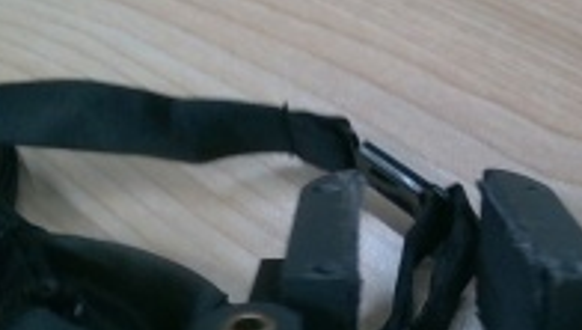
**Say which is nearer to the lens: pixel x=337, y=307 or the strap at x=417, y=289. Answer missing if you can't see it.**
It looks like pixel x=337, y=307 is nearer.

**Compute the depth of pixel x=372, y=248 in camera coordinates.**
Close to 10.4 centimetres.

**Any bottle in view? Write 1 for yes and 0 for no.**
0

